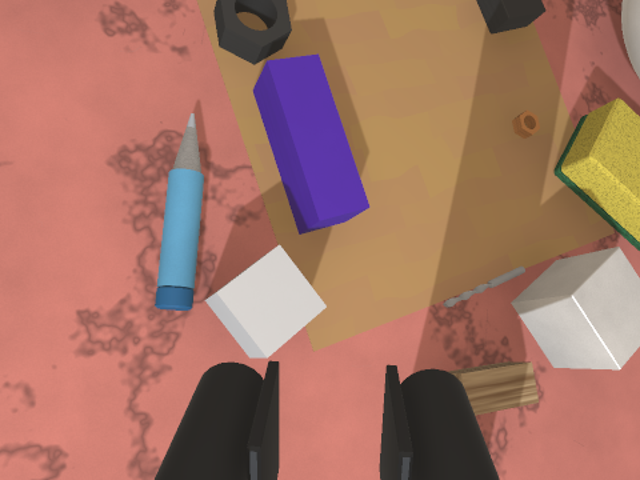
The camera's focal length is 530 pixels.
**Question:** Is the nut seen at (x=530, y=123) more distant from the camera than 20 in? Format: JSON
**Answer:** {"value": false}

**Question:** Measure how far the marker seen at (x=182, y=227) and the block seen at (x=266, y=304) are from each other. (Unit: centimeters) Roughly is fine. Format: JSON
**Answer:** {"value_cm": 6}

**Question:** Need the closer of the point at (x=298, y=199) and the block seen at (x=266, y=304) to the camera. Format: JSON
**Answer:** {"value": "block seen at (x=266, y=304)"}

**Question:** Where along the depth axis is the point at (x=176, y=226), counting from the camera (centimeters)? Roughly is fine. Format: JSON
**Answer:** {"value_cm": 26}

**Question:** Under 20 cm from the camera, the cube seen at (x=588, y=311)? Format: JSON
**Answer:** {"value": false}

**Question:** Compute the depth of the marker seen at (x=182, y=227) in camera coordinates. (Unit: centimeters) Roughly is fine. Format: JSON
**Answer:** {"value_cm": 26}

